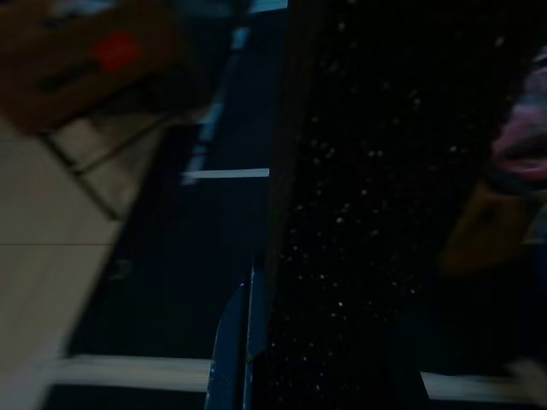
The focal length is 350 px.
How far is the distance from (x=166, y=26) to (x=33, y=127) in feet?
1.32

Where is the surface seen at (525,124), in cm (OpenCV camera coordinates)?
(42.1, -12.4, 58.3)

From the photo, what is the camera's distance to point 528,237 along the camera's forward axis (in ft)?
1.99

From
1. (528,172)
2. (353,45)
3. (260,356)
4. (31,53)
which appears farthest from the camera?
(31,53)

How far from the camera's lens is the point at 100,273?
1.00 metres

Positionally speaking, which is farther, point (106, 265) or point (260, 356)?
point (106, 265)

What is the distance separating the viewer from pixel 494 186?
57.5 cm

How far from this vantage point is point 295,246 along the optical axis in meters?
0.05

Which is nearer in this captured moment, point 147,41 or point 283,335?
point 283,335

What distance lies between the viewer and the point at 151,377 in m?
0.78

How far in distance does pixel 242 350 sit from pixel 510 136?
0.68 meters

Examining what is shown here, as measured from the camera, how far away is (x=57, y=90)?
2.687 feet

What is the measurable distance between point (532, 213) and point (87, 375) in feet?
3.21

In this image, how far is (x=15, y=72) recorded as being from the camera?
768 millimetres

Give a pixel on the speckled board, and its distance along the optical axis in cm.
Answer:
(367,213), 4.8 cm

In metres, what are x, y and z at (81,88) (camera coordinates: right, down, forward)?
(-0.464, -0.266, 0.843)

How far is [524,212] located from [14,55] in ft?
3.41

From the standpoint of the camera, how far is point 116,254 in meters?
1.03
